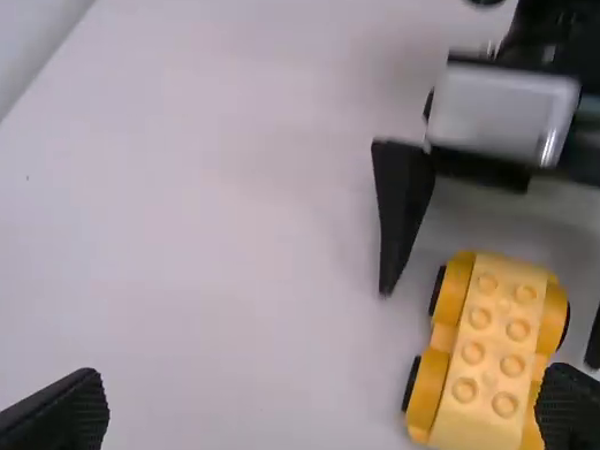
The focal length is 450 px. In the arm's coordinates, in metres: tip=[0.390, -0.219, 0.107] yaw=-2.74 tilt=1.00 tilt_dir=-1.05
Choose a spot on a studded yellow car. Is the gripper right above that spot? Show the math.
Studded yellow car: at (490, 360)
Where the gripper would land: (378, 447)
Error right in the picture: about 0.051 m
Error up in the picture: about 0.027 m
Picture right, in the arm's axes = (cos(yaw), sin(yaw)) = (cos(-2.74), sin(-2.74)) = (-0.920, -0.391)
Picture up, in the arm's axes = (-sin(yaw), cos(yaw)) = (0.391, -0.920)
Move = error right * picture right + error up * picture up = 0.051 * (-0.920, -0.391) + 0.027 * (0.391, -0.920) = (-0.036, -0.045) m
New position = tip + move = (0.390, -0.219) + (-0.036, -0.045) = (0.354, -0.264) m
Length of the move = sqrt((-0.036)^2 + (-0.045)^2) = 0.058 m
Lined up (within 0.02 m)? 0.058 >= 0.02, so no
